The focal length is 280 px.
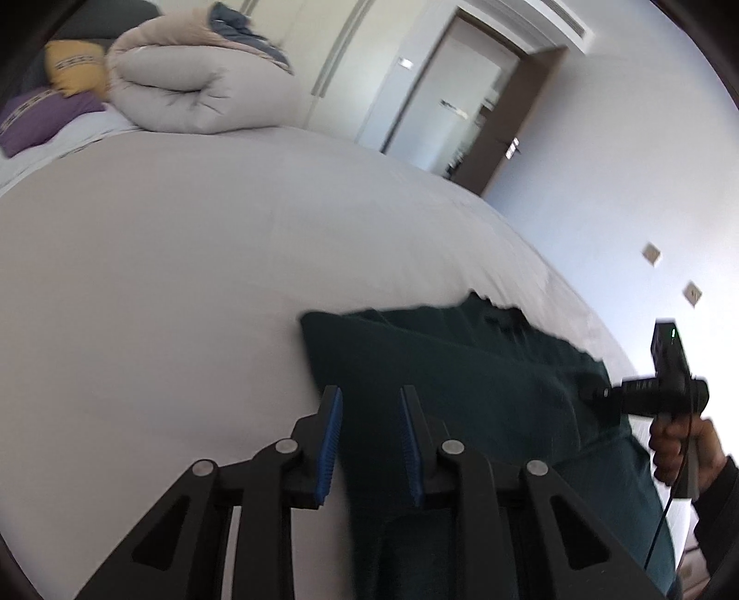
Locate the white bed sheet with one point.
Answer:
(161,276)

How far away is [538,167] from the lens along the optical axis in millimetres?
1379

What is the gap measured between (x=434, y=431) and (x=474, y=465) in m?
0.022

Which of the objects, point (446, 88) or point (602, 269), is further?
point (446, 88)

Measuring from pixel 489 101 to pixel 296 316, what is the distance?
3502mm

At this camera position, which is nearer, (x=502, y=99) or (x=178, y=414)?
(x=178, y=414)

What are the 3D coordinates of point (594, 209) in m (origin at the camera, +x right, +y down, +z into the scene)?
(1.246, -0.584, 1.099)

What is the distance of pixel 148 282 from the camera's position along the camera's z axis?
0.188 metres

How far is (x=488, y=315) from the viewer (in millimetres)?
312

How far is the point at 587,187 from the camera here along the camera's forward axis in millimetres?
1120

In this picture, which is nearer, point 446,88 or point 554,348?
point 554,348

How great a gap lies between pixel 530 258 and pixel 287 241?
2.227ft

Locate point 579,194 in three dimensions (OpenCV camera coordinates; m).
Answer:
(1.213, -0.693, 1.170)

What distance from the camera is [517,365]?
0.246 metres

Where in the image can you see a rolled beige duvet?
(194, 87)

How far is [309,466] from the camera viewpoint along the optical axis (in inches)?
2.79

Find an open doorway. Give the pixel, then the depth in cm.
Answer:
(462, 106), 228.1 cm

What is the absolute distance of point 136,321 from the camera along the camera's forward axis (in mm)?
157

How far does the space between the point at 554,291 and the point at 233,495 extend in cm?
71.1

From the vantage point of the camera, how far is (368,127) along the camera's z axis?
6.526 ft
